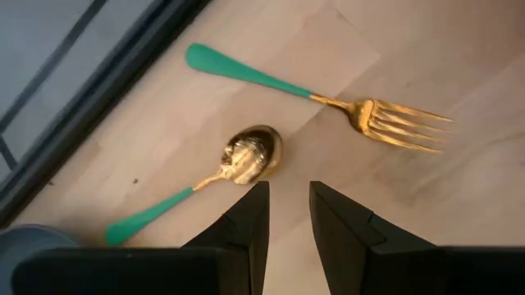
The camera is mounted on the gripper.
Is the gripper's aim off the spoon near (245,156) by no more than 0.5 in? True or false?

false

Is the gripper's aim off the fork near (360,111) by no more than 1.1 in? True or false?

false

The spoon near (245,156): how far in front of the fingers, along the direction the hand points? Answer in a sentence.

The forward distance from the fingertips along the gripper's pointing direction to the spoon near (245,156) is 2.4 in.

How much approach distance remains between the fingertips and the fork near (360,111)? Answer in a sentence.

In the gripper's forward direction, the gap from the tips to the fork near (360,111) measures 2.3 in.

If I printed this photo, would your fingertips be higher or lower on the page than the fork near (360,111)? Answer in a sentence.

The fingertips are lower in the photo.

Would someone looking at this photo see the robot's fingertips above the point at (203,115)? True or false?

False.

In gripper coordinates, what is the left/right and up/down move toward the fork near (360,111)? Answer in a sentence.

Aligning the claw with the fork near (360,111) in the gripper's own frame takes 1.8 in to the right and 0.9 in up.

